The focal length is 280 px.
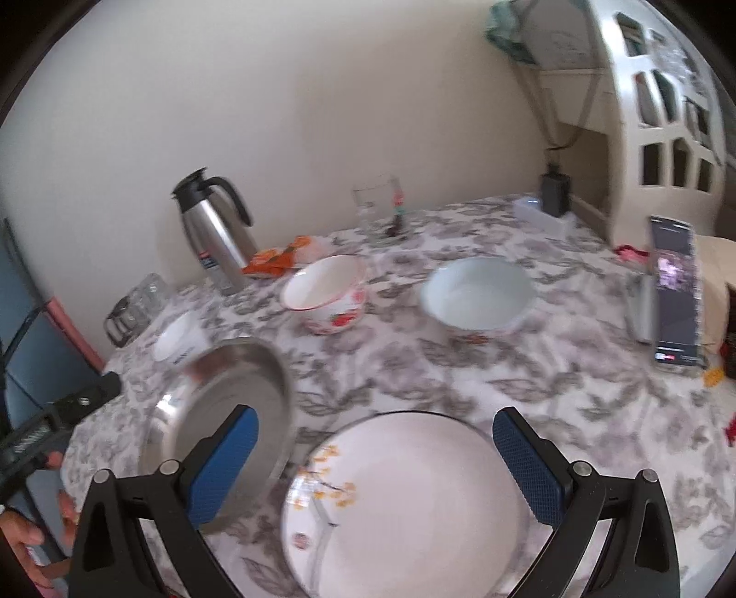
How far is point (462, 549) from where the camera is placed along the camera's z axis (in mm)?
152

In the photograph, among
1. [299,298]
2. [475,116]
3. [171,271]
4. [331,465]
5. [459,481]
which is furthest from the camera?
[171,271]

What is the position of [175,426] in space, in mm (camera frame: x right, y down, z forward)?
(-244, 126, 270)

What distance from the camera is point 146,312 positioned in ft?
1.991

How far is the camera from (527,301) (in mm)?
241

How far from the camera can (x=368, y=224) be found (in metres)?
0.449

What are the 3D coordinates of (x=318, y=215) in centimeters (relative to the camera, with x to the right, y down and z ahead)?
(-12.8, -25.3, 61.6)

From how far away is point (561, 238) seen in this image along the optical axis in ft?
1.196

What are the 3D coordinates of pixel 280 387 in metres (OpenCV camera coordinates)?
(-0.093, 0.063, 0.271)

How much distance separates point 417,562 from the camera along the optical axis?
153mm

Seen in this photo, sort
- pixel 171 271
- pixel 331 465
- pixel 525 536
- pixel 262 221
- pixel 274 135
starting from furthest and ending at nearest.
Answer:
pixel 171 271 > pixel 262 221 > pixel 274 135 > pixel 331 465 > pixel 525 536

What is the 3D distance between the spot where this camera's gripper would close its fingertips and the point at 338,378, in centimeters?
18.7

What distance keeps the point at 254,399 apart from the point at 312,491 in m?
0.127

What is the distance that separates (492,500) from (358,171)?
23.94 inches

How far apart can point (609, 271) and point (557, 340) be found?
166 mm

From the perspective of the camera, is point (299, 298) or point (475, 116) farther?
point (475, 116)

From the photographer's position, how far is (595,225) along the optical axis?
0.364 m

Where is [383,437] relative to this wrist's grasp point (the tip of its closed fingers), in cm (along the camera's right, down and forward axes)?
(0.8, 6.0, 9.9)

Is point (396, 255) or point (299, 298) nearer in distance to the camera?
point (299, 298)

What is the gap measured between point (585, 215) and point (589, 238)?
102 mm

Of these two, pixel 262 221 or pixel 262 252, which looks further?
pixel 262 221

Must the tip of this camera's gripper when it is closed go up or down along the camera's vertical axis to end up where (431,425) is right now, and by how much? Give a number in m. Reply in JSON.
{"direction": "down", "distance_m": 0.046}

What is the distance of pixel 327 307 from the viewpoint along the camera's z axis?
1.043ft

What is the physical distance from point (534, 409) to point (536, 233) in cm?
31.4

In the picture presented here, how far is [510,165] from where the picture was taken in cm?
49.8

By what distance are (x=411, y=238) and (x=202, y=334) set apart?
395 millimetres

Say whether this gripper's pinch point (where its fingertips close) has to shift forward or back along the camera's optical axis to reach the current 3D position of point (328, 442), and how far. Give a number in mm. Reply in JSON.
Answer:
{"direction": "forward", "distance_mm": 97}
